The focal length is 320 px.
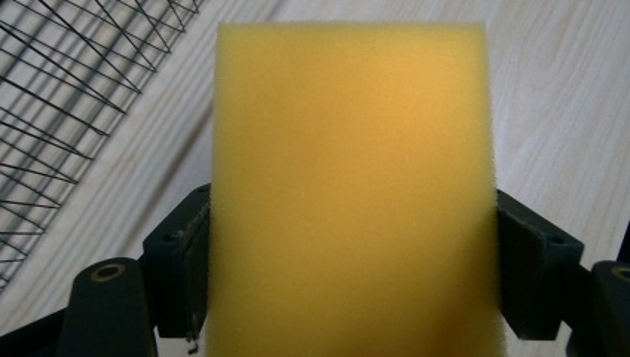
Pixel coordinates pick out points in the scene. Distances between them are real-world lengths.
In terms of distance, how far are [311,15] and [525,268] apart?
0.526 feet

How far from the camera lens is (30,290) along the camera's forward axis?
14.7 cm

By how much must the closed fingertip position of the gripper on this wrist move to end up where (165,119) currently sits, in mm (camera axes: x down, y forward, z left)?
(-37, 49, 85)

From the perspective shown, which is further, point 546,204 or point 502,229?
point 546,204

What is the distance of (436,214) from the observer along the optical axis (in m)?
0.07

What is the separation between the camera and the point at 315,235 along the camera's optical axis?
7.3 cm

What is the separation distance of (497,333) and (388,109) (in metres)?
0.06

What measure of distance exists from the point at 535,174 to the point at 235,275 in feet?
0.55

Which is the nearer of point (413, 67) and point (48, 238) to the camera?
point (413, 67)

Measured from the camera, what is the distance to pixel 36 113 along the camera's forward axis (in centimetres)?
16.0

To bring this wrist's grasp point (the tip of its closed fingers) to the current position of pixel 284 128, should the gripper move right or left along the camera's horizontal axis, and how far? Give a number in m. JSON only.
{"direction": "left", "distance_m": 0.017}

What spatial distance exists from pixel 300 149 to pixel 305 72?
0.02 m

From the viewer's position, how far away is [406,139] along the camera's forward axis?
0.07m

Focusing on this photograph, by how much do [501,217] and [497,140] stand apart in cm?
11.2

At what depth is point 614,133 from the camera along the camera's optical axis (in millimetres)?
175

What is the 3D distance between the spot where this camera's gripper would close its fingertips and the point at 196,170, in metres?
0.08

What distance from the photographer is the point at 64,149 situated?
14.5 centimetres

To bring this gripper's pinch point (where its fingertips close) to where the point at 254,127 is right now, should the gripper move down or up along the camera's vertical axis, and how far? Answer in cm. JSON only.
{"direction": "up", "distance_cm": 1.9}

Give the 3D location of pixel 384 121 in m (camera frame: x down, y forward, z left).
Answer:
(-0.013, 0.074, -0.016)

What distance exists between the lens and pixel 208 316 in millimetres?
74

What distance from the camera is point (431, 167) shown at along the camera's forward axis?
7.4 centimetres

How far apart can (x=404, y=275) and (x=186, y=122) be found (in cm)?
13.4

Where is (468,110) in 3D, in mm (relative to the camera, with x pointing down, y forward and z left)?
(-16, 75, -36)

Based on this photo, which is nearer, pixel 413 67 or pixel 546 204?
pixel 413 67

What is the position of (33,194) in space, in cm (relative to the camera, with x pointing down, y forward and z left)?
(0.7, 15.3, 13.5)
